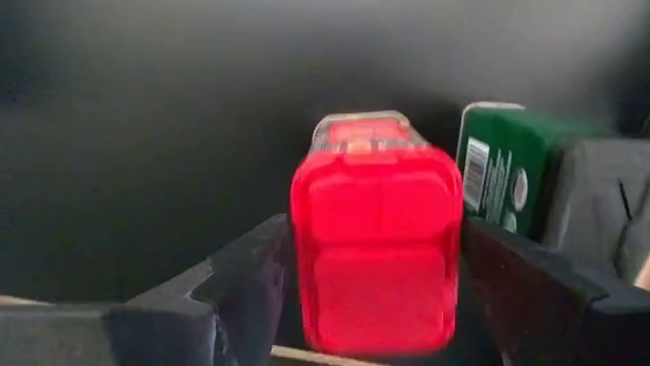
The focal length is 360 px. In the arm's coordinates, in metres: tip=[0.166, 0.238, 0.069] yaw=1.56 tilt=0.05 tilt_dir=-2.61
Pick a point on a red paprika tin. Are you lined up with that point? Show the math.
Red paprika tin: at (375, 248)
Going straight down, the gripper lands at: (380, 230)
Offset right in the image ≈ -0.002 m
Offset up in the image ≈ 0.004 m
Image right, in the arm's axes = (cos(yaw), sin(yaw)) = (cos(1.56), sin(1.56)) = (0.011, 1.000)
Image up, in the arm's axes = (-sin(yaw), cos(yaw)) = (-1.000, 0.011)
Move = offset right × image right + offset up × image up = -0.002 × (0.011, 1.000) + 0.004 × (-1.000, 0.011) = (-0.004, -0.002) m
New position = tip + move = (0.166, 0.238) + (-0.004, -0.002) = (0.162, 0.236) m
Length of the move = √((-0.004)² + (-0.002)²) = 0.004 m
Lined up (within 0.02 m)? 0.004 < 0.02, so yes
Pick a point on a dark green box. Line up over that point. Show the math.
Dark green box: at (506, 178)
Going straight down, the gripper lands at: (380, 230)
Offset right in the image ≈ 0.046 m
Offset up in the image ≈ 0.009 m
Image right, in the arm's axes = (cos(yaw), sin(yaw)) = (cos(1.56), sin(1.56)) = (0.011, 1.000)
Image up, in the arm's axes = (-sin(yaw), cos(yaw)) = (-1.000, 0.011)
Move = offset right × image right + offset up × image up = 0.046 × (0.011, 1.000) + 0.009 × (-1.000, 0.011) = (-0.008, 0.046) m
New position = tip + move = (0.166, 0.238) + (-0.008, 0.046) = (0.158, 0.284) m
Length of the move = √((-0.008)² + 0.046²) = 0.047 m
Lined up before the move (within 0.02 m)? 0.047 ≥ 0.02, so no
